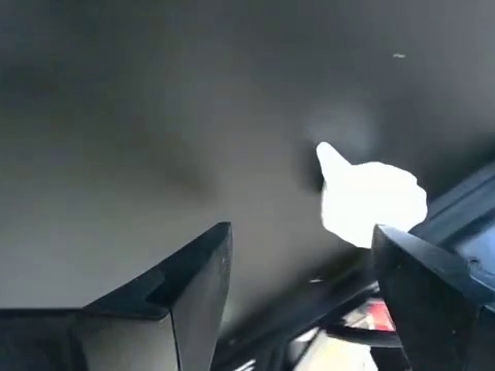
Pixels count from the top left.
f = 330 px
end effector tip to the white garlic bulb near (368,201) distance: 0.033 metres
